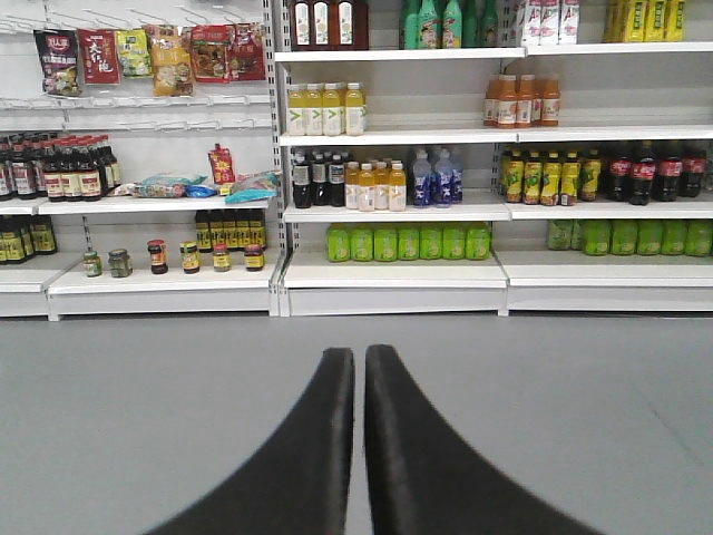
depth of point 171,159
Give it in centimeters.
239.4 centimeters.
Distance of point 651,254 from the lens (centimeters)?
228.2 centimeters.
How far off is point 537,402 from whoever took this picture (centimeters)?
166.3 centimeters.
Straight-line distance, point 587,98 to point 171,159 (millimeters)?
1751 millimeters.
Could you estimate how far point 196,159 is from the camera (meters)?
2.391 meters.
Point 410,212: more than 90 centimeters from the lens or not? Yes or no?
Yes.
